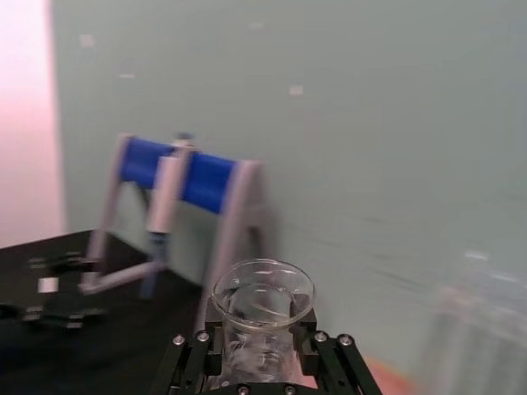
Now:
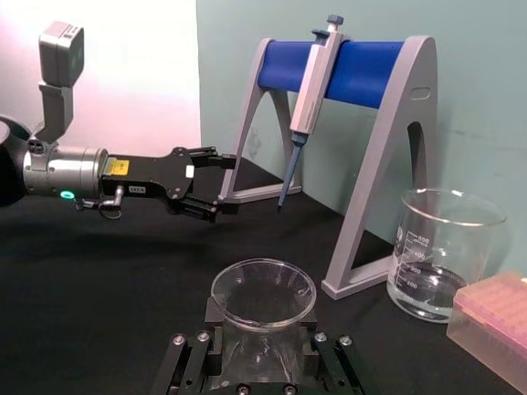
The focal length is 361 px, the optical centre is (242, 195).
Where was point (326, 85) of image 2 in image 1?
[182, 189]
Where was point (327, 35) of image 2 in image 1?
[179, 149]
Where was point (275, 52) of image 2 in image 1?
[136, 149]
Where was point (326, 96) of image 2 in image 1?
[182, 198]
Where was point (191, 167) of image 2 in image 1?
[48, 279]
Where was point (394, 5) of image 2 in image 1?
[235, 119]
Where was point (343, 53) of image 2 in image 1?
[196, 162]
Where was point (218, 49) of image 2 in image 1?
[80, 124]
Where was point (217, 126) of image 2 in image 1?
[81, 198]
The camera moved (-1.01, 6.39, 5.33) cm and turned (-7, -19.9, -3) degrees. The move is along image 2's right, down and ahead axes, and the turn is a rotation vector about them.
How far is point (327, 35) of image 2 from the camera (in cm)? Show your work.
Same point in image 1: (179, 149)
Lens distortion: small
Without the rotation = (179, 149) rotated by (7, 19.9, 3) degrees = (310, 103)
Parallax in y = 103 - 35 = 68 px
Pixels from centre = 103 - 195 = -92 px
Depth = (focal length · move down - pixels from centre · move ahead) / parallax = (361 · 6.39 - (-92) · 5.33) / 68 = (2306.79 - (-490.36)) / 68 = 2797.15 / 68 = 41.1 cm
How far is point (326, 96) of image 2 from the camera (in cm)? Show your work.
Same point in image 1: (182, 198)
Lens distortion: small
Without the rotation = (182, 198) rotated by (7, 19.9, 3) degrees = (310, 153)
Parallax in y = 153 - 96 = 57 px
Pixels from centre = 153 - 195 = -42 px
Depth = (focal length · move down - pixels from centre · move ahead) / parallax = (361 · 6.39 - (-42) · 5.33) / 57 = (2306.79 - (-223.86)) / 57 = 2530.65 / 57 = 44.4 cm
